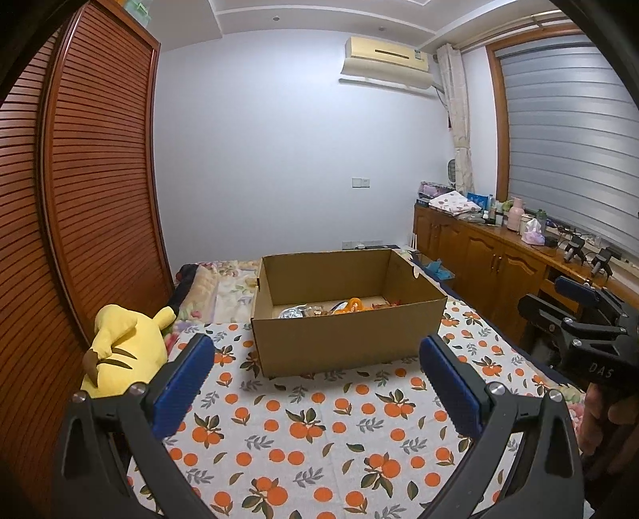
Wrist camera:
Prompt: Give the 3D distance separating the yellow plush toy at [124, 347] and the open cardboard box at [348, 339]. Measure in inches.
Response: Taking depth into account, the yellow plush toy at [124, 347] and the open cardboard box at [348, 339] are 22.1 in apart.

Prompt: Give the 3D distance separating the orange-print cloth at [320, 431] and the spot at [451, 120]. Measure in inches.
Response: Taking depth into account, the orange-print cloth at [320, 431] and the spot at [451, 120] are 95.9 in apart.

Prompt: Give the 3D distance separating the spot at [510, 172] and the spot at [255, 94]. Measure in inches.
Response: Taking depth into account, the spot at [510, 172] and the spot at [255, 94] are 87.7 in apart.

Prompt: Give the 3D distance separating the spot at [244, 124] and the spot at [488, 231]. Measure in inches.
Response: Taking depth into account, the spot at [244, 124] and the spot at [488, 231] are 81.0 in apart.

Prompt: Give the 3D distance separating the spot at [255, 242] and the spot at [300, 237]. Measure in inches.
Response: Taking depth into account, the spot at [255, 242] and the spot at [300, 237] are 16.6 in apart.

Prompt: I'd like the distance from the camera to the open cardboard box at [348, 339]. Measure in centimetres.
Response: The distance from the camera to the open cardboard box at [348, 339] is 34.9 cm.

